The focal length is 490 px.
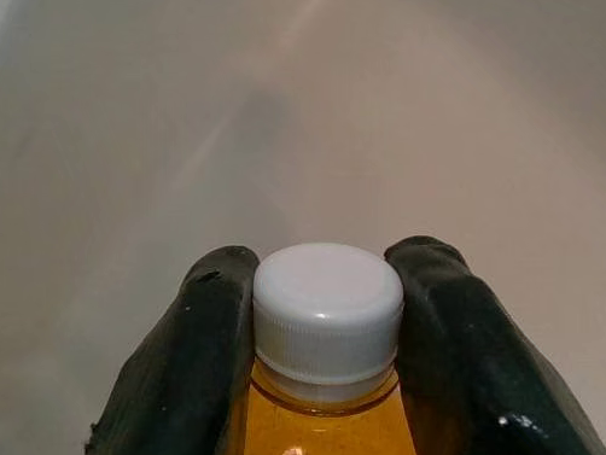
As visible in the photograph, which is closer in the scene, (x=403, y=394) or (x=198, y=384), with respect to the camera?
(x=198, y=384)

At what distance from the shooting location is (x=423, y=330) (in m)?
0.073

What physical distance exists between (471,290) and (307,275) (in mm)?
26

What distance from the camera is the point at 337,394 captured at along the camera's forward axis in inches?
3.10

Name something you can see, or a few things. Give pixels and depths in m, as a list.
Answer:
- white cap (326, 309): 0.076 m

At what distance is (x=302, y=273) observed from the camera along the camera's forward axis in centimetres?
8.4

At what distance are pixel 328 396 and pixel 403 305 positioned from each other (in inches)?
0.75

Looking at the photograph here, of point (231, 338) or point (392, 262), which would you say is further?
point (392, 262)

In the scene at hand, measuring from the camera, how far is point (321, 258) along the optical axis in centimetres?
8.8

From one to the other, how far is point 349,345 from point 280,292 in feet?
0.045

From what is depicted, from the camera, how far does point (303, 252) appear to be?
9.0 cm

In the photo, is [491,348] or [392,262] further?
[392,262]

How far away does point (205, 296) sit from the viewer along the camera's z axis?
0.072 m

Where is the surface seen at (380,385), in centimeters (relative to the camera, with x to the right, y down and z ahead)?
(1.3, 2.6, 8.2)

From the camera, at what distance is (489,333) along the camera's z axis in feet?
0.212

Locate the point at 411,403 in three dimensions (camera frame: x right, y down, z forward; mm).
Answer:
(17, 28, 78)

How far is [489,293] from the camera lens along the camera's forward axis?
0.073 metres

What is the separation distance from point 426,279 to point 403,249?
0.015 m
